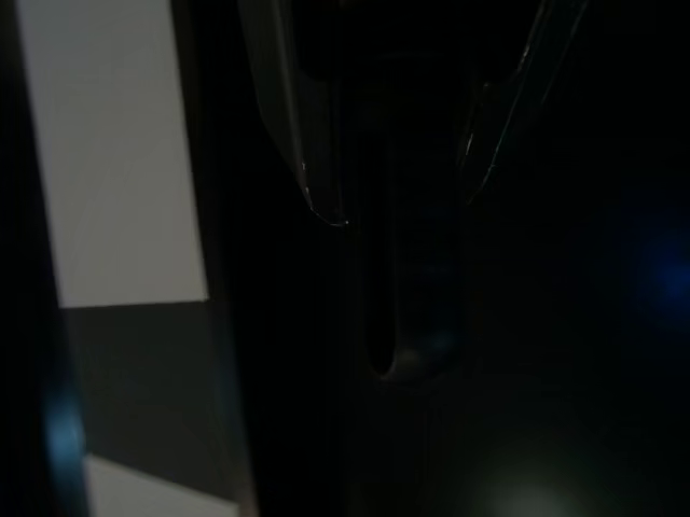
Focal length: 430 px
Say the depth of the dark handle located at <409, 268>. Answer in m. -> 0.071
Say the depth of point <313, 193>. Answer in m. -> 0.079
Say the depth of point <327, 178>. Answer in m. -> 0.077
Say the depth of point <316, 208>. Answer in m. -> 0.083
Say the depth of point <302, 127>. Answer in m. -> 0.070
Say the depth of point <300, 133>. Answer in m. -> 0.071
